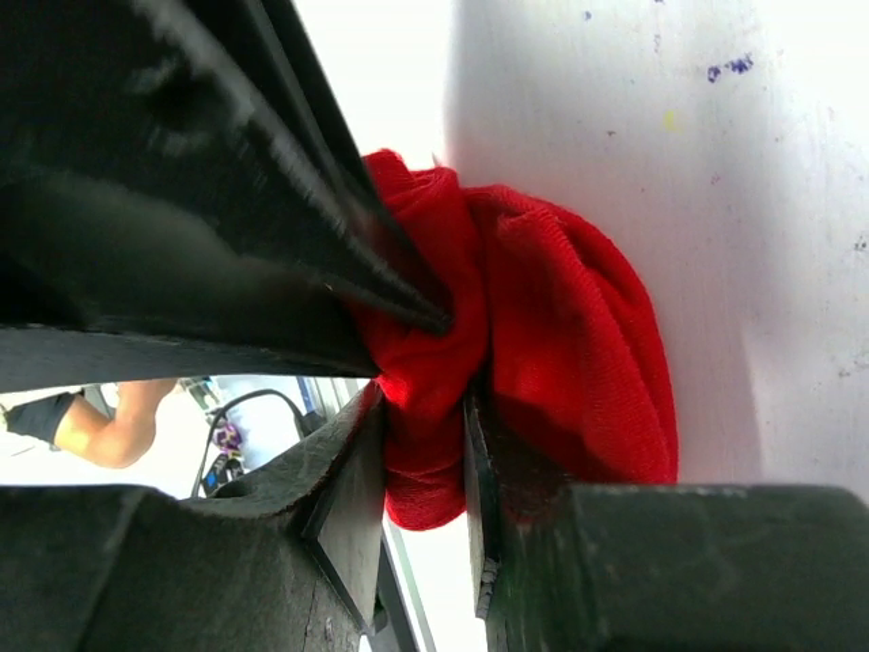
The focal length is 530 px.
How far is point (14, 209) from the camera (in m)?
0.066
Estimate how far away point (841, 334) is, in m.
0.074
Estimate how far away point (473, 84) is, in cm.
11.7
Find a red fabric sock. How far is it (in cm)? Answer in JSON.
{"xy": [550, 304], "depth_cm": 10.4}
